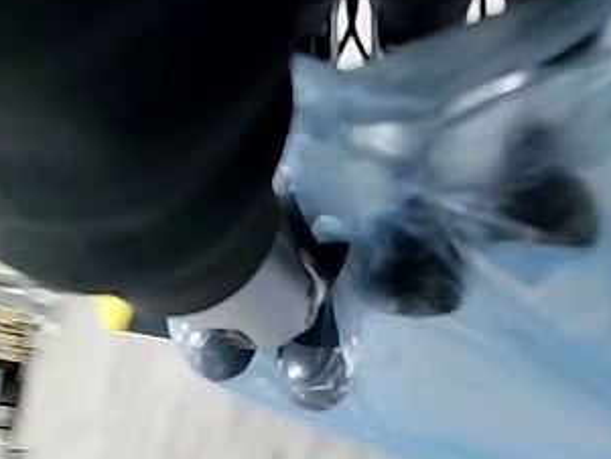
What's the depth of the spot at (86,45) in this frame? Depth: 6.8 cm.
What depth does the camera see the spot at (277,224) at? Somewhere near 14.9 cm.
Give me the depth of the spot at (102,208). About 8.2 cm from the camera.
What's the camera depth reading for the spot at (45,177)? Maybe 7.6 cm.
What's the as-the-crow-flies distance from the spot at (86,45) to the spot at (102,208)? My estimate is 2.1 cm.
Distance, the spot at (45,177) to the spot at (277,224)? Somewhere around 7.7 cm.
